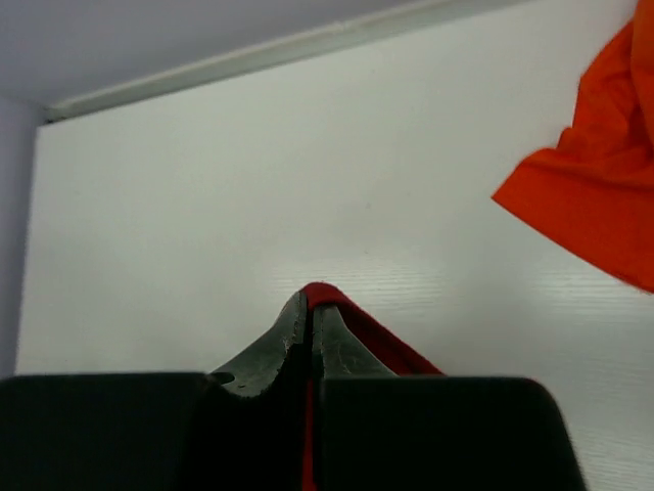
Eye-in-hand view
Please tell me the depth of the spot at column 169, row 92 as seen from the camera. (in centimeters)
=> 60.2 centimeters.
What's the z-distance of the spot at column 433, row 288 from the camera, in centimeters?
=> 40.0 centimeters.
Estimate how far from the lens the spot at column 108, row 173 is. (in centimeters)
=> 63.3 centimeters.
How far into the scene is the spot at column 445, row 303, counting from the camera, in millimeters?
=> 395 millimeters.
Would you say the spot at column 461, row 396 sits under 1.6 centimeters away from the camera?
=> No.
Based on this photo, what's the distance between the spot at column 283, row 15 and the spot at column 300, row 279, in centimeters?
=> 31.9 centimeters.
